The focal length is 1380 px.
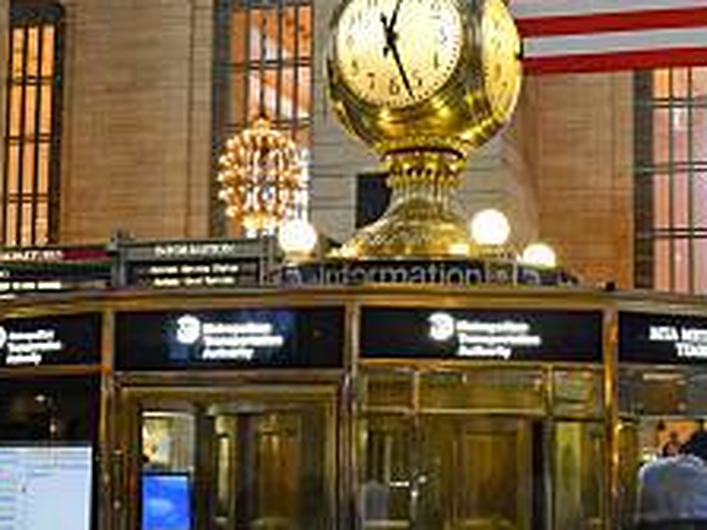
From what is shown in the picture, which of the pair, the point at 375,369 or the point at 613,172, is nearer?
the point at 375,369

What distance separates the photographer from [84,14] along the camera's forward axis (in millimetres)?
27557

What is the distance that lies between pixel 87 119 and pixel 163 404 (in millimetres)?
23423

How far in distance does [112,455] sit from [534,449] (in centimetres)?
127

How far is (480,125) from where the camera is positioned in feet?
18.2

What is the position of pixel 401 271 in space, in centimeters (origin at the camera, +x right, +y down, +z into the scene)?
(17, 2, 486)

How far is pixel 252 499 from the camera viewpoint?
13.8 ft

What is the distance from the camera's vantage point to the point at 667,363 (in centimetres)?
411

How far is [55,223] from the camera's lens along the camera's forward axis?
27657mm

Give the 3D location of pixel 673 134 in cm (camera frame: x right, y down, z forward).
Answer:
(603, -248, 2575)

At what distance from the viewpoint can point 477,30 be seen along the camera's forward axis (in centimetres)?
533

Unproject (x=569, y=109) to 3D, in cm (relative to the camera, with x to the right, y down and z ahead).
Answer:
(395, -285, 2531)

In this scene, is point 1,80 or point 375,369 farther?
point 1,80

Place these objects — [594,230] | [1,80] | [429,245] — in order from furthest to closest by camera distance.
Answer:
[594,230], [1,80], [429,245]

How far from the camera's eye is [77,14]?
27.8m

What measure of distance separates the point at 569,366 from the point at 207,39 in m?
23.4

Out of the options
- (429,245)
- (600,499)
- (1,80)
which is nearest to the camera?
(600,499)

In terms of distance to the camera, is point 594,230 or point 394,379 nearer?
point 394,379

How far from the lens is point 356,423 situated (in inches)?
159

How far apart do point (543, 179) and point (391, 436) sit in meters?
21.6

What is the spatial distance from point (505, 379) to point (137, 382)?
1.11 m

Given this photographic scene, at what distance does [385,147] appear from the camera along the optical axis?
561 centimetres

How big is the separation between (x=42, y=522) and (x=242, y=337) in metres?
0.88
